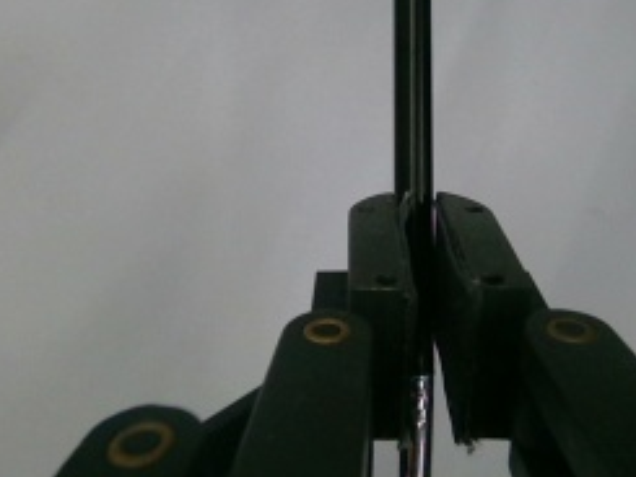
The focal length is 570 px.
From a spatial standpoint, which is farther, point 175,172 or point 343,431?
point 175,172

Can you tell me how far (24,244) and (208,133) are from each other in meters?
0.070

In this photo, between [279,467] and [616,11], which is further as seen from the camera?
[616,11]

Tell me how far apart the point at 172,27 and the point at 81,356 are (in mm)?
120

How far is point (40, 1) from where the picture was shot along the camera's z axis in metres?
0.212

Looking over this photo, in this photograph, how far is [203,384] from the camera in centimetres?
18.0

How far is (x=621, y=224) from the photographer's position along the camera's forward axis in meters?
0.190

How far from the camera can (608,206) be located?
0.192 metres

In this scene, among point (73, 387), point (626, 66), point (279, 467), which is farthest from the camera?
point (626, 66)

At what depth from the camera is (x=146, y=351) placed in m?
0.183

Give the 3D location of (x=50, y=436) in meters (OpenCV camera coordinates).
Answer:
(-0.080, 0.060, 0.178)

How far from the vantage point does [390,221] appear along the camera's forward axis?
0.291ft

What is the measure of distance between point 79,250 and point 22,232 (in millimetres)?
20

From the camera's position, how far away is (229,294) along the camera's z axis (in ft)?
0.612

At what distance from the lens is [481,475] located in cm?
17.3

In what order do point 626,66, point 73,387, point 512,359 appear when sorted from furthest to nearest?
point 626,66, point 73,387, point 512,359

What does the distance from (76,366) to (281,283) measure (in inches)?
2.68

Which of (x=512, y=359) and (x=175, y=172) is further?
(x=175, y=172)

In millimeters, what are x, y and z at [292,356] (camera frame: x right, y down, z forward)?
(-3, 14, 67)

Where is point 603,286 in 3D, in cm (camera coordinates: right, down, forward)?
(9.7, 1.6, 18.5)

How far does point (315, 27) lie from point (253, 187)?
0.067 meters

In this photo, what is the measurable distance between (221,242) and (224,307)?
0.071ft

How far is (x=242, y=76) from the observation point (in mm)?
204
